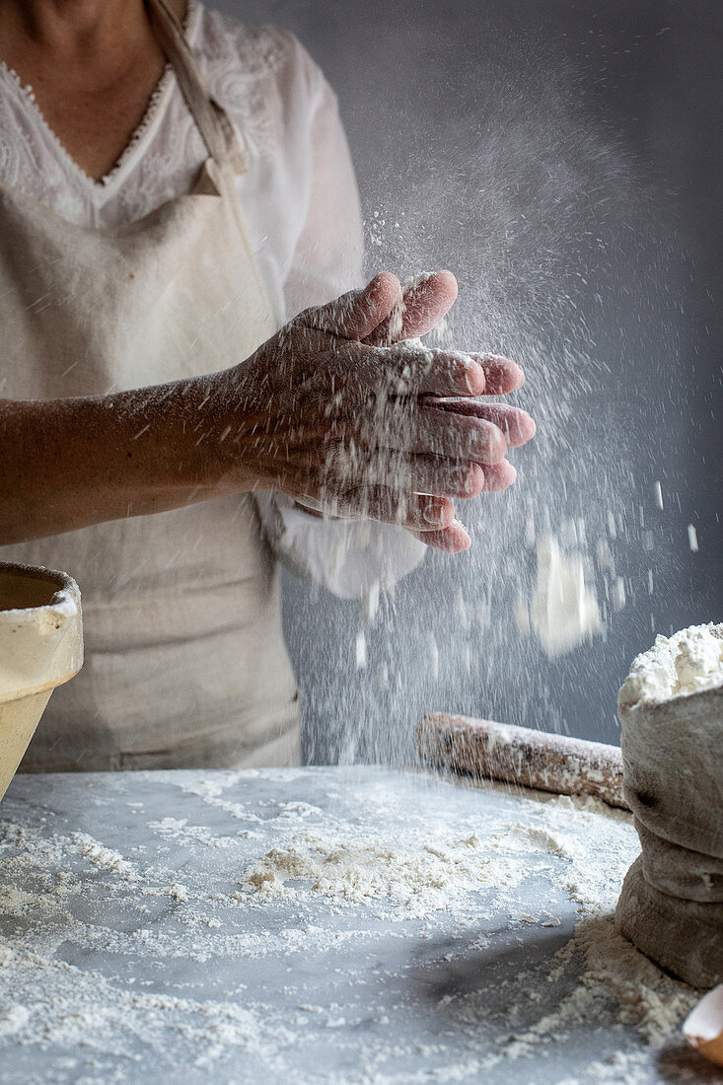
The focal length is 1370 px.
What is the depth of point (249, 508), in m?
1.184
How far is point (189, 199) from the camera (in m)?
1.132
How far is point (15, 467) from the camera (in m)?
0.958
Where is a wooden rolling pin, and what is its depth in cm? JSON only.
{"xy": [522, 758], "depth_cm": 97.6}
